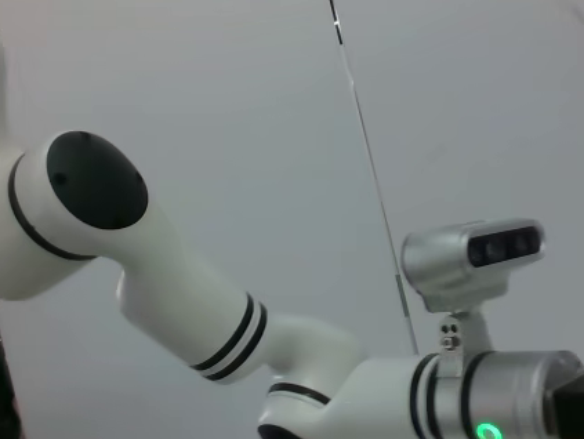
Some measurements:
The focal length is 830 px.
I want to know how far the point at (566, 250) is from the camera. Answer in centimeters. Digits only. 82.2
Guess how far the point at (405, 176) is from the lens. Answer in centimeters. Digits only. 83.0
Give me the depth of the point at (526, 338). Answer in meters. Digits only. 0.820
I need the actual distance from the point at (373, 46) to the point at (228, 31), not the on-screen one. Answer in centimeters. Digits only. 14.5
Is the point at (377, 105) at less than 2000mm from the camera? yes
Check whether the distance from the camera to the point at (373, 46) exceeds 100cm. no
